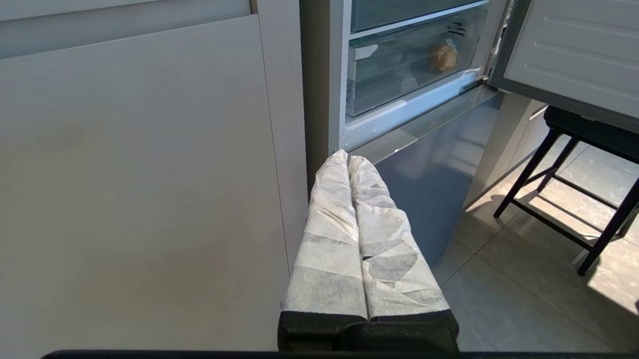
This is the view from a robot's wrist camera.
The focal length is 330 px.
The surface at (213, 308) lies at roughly 67.4 centimetres from the camera.
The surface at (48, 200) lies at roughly 37.8 centimetres from the camera.
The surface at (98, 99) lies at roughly 36.1 centimetres from the camera.
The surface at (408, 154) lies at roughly 70.2 centimetres from the camera.
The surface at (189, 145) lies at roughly 46.0 centimetres from the camera.
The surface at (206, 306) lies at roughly 65.6 centimetres from the camera.
